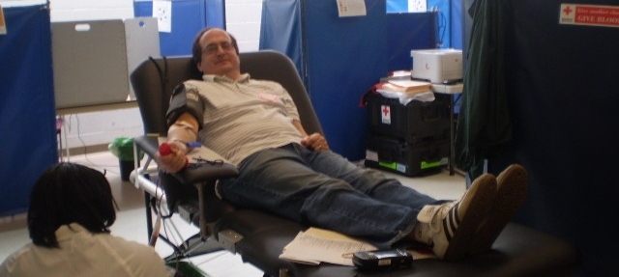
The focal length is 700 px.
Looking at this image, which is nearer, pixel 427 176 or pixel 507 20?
pixel 507 20

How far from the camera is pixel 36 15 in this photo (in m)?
3.50

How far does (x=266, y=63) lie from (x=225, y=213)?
943mm

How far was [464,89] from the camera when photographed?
259 cm

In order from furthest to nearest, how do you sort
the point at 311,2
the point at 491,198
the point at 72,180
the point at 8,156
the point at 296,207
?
the point at 311,2, the point at 8,156, the point at 296,207, the point at 491,198, the point at 72,180

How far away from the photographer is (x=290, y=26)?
173 inches

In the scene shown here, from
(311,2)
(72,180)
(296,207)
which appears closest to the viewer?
(72,180)

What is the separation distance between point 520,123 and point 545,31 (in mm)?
341

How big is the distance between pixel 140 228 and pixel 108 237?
2112 mm

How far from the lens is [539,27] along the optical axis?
7.77 ft

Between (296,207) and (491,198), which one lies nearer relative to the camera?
(491,198)

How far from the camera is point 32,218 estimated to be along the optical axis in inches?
57.0

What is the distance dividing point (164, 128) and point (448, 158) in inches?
92.4

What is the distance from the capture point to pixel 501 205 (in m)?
1.76

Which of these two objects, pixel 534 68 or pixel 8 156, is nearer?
pixel 534 68

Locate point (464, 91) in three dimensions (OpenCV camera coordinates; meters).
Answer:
(0.57, -0.18, 2.59)

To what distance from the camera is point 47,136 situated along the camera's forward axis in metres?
3.62

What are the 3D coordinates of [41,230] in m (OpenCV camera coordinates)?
(-0.54, 0.19, 1.42)

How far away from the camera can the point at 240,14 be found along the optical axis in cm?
566

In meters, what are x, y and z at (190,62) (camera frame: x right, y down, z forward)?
(-0.49, -0.31, 2.87)

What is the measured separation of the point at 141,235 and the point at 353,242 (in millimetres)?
1763

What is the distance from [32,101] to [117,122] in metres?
1.74

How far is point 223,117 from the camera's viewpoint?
2662mm
